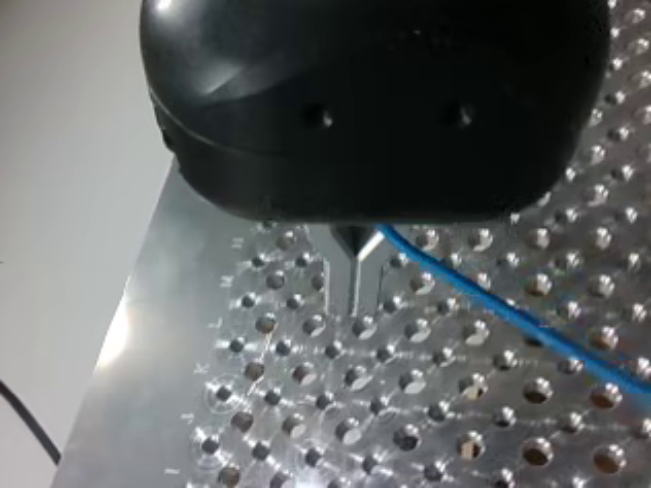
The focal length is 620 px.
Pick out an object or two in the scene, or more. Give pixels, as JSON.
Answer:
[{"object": "blue cable", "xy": [542, 330]}]

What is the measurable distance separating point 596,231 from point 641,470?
8.4 cm

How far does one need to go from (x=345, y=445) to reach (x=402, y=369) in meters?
0.03

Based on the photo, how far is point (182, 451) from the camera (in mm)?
225

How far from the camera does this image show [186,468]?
22.1cm

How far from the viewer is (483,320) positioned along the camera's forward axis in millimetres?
223

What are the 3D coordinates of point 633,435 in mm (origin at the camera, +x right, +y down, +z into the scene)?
(92, 57, 191)

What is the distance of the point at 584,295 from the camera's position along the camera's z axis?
0.718ft

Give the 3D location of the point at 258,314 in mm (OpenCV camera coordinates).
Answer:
(-27, 28, 249)

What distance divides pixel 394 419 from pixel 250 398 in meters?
0.05

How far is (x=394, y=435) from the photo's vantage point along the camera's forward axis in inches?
8.22

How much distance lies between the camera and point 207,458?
0.728 feet

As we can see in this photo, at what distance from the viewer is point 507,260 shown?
0.23 metres

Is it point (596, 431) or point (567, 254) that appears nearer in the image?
point (596, 431)

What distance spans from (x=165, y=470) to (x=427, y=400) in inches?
3.82

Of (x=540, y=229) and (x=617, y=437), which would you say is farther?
(x=540, y=229)

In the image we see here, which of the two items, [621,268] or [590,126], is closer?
[621,268]

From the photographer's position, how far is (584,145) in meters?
0.25
